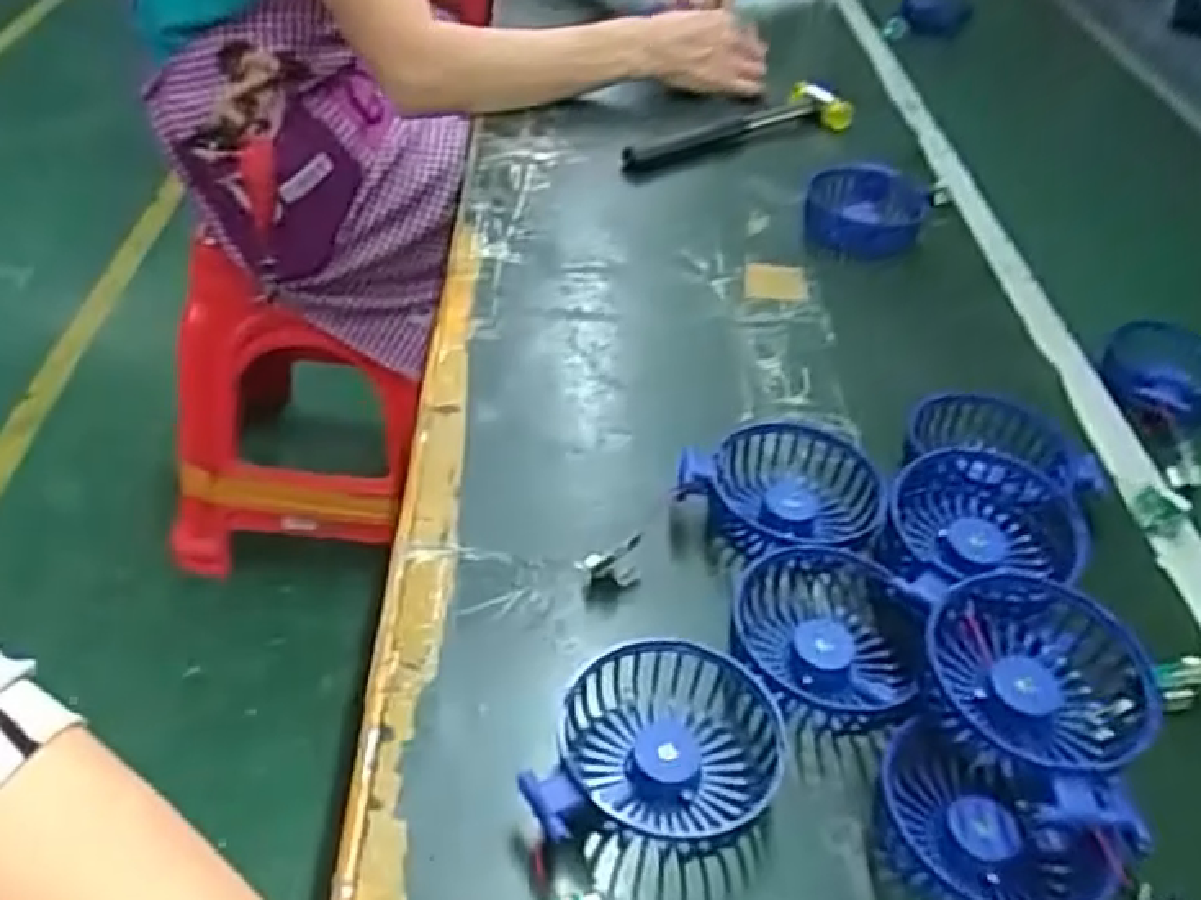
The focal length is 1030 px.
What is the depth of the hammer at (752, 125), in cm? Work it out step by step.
Edge pixels: (622, 151), (851, 103)
True span across the line of sight ≈ 20.4 cm
Span in the image = √((851 − 622)² + (151 − 103)²) = 234 px
Depth = focal length × true span / span in the image = 1030 × 20.4 / 234 = 89.8 cm
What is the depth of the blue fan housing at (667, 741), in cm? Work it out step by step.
Edge pixels: (519, 774), (782, 774)
True span across the line of sight ≈ 10.7 cm
Span in the image = 782 − 519 = 263 px
Depth = focal length × true span / span in the image = 1030 × 10.7 / 263 = 41.9 cm
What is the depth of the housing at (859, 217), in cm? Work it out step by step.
Edge pixels: (803, 209), (931, 209)
True span across the line of sight ≈ 9.9 cm
Span in the image = 931 − 803 = 128 px
Depth = focal length × true span / span in the image = 1030 × 9.9 / 128 = 79.7 cm
